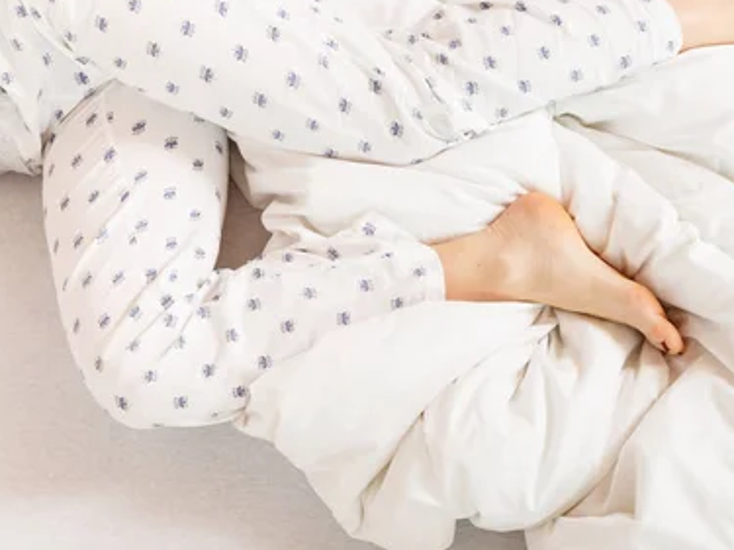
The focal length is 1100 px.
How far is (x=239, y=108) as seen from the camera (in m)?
0.97

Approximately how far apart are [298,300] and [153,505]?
0.23 m

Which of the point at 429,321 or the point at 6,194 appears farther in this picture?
the point at 6,194

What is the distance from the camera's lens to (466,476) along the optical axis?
86cm

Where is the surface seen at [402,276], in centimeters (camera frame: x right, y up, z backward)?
(3, 0, -94)

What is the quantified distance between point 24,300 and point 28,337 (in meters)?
0.04

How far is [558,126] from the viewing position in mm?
1004

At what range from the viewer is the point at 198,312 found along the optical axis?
956 millimetres

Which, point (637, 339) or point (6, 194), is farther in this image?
point (6, 194)

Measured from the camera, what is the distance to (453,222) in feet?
3.22

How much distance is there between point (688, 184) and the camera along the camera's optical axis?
0.93m

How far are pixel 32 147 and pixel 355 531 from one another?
0.48 meters

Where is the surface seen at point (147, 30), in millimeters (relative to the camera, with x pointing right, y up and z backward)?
(-186, 208, -951)

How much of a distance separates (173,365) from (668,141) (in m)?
0.47

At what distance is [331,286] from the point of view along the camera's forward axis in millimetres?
940

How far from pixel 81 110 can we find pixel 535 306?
1.54 ft

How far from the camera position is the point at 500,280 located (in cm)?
94

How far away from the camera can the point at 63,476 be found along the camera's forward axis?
3.30ft

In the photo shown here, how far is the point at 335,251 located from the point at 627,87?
0.98 feet

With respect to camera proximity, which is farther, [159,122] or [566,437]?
[159,122]

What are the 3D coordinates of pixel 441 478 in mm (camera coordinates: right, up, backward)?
(59, -160, -867)
